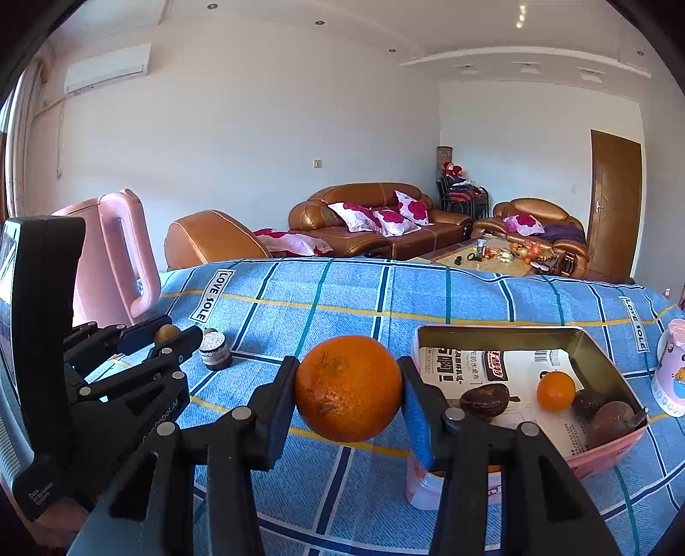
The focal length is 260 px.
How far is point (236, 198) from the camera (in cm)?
207.1
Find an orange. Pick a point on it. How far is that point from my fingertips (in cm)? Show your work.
Where the fingertips would meet: pixel (347, 366), depth ≈ 12.9 cm
Orange: pixel (348, 383), depth ≈ 9.5 cm
Ahead = object depth − fingertip depth = 9.5 − 12.9 = -3.4 cm
Right of the fingertips ≈ 0.0 cm
Down from the fingertips ≈ -0.3 cm
Straight-line distance = √(ahead² + right² + down²) = √((-3.4)² + 0.0² + (-0.3)²) = 3.4 cm
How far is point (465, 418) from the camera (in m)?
0.07
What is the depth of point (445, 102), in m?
3.36
